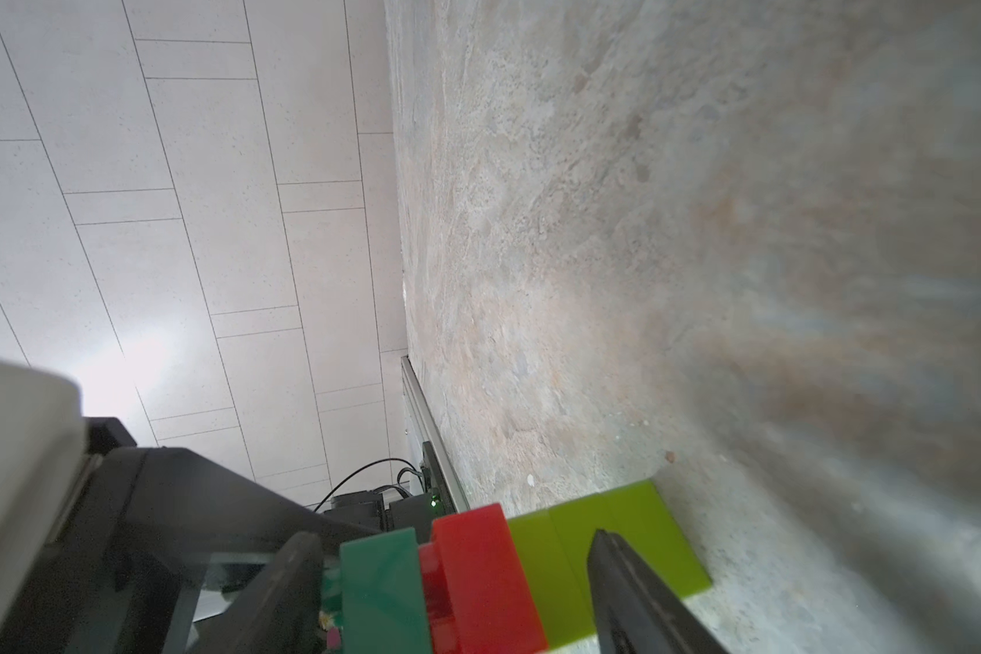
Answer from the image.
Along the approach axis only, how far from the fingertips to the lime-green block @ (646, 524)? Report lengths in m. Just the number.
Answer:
0.021
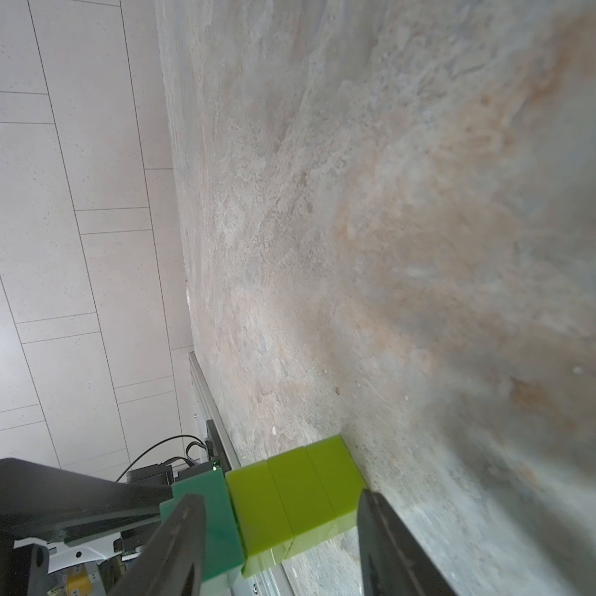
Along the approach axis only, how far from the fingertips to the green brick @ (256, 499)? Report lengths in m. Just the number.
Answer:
0.030
